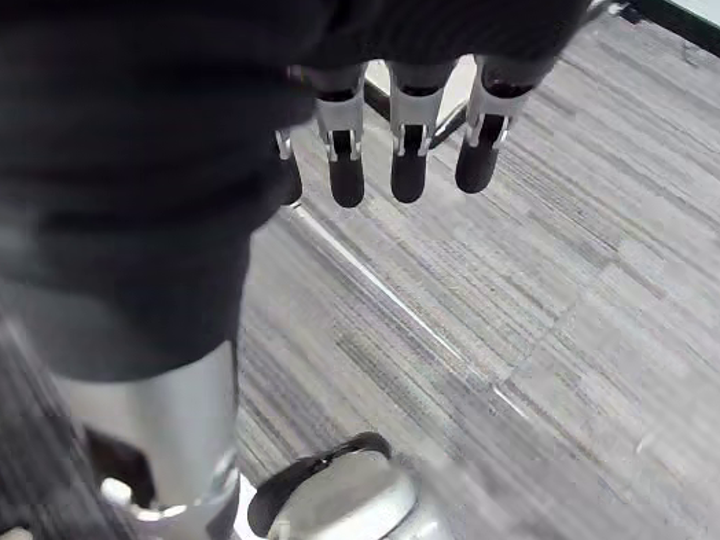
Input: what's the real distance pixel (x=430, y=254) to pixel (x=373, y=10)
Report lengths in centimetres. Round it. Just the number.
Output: 64
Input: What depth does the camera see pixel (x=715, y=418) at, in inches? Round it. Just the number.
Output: 23
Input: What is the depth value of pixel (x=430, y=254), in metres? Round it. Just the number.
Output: 0.70
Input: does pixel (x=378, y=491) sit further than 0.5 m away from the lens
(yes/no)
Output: no
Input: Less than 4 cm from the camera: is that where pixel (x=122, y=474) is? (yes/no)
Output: no
